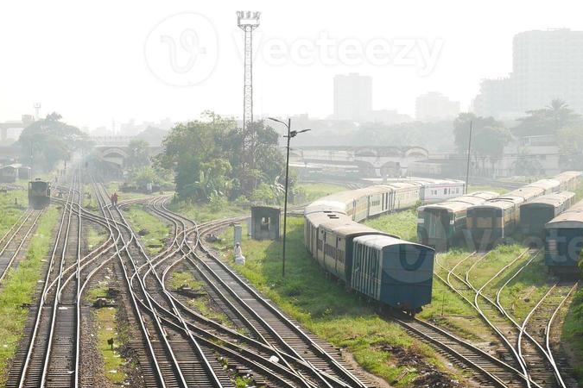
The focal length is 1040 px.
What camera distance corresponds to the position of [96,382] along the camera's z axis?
87.5 ft

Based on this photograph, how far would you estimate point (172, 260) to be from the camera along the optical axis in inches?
2074

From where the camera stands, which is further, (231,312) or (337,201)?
(337,201)

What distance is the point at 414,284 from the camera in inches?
1439

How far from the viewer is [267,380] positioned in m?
27.5

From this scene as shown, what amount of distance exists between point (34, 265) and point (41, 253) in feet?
19.5

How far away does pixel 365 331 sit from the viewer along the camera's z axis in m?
34.3

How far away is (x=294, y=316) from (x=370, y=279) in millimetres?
3066

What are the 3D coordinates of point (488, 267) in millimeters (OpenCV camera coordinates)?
(9405, 3565, 49930)

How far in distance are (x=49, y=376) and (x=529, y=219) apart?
38262 mm

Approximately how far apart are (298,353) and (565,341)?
342 inches

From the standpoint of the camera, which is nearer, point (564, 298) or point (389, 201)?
point (564, 298)

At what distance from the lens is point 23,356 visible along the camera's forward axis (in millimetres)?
29668

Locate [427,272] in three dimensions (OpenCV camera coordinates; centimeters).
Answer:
(481, 278, 3671)

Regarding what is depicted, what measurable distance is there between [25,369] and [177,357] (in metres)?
4.55

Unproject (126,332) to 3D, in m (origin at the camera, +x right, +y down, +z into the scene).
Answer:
(-5.47, 4.60, 33.89)

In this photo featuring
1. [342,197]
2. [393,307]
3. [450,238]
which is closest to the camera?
[393,307]

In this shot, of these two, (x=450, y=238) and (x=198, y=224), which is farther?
(x=198, y=224)

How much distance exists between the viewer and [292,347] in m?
31.8

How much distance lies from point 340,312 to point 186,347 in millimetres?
8254

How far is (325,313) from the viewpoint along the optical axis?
124ft

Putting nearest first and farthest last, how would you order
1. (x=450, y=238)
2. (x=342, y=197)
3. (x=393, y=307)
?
(x=393, y=307)
(x=450, y=238)
(x=342, y=197)

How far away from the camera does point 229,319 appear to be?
120ft
